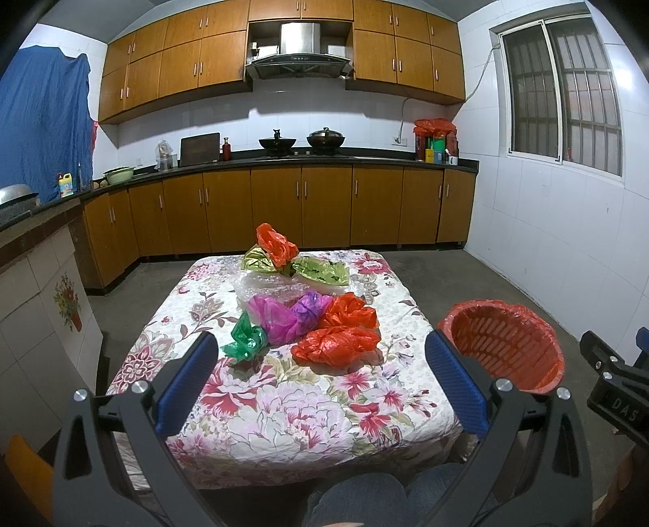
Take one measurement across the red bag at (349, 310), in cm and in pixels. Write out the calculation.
Physical size ≈ 8.3 cm
Opposite edges: (325, 310), (375, 310)
Size in the image = 375 - 325 = 50 px
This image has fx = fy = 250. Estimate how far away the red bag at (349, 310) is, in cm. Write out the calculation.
Distance = focal length · physical size / size in the image = 250 · 8.3 / 50 = 41.5 cm
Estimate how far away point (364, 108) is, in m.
2.04
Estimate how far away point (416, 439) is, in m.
0.24
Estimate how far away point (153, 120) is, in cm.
181.4
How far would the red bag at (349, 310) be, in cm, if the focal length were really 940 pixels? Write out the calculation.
Distance = focal length · physical size / size in the image = 940 · 8.3 / 50 = 156.0 cm
